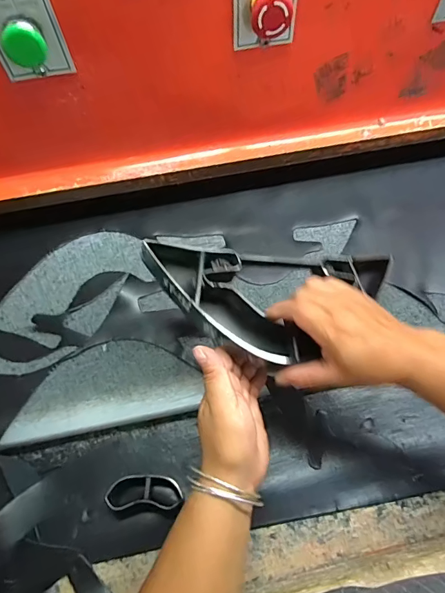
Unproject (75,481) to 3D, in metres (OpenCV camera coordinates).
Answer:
(-0.169, 0.215, 0.468)

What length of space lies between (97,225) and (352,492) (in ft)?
1.547

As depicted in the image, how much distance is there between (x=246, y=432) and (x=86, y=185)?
1.211 feet

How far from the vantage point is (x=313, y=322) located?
34.9 centimetres

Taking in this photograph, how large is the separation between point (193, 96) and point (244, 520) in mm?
431

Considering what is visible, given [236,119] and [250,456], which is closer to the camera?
[250,456]

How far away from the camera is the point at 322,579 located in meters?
0.385

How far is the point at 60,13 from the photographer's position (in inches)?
14.57

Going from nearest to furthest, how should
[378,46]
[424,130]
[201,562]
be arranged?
[201,562] < [378,46] < [424,130]

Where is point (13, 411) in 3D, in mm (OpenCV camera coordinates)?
(-238, 133, 471)

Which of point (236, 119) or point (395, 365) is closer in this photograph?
point (395, 365)

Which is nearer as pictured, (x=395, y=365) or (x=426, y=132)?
(x=395, y=365)

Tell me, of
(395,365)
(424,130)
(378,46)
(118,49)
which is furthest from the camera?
(424,130)

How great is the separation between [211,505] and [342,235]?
38.9 cm

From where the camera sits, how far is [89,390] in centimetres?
47.8

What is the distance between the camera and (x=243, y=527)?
0.321m

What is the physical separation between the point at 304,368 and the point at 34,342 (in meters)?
0.331

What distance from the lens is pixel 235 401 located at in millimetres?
331

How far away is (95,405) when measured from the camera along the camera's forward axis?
469mm

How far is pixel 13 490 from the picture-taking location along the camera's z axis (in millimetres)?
453

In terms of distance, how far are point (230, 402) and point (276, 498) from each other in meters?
0.187

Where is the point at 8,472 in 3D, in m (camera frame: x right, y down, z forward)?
(-0.239, 0.199, 0.458)

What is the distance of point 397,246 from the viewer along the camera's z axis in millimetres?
552
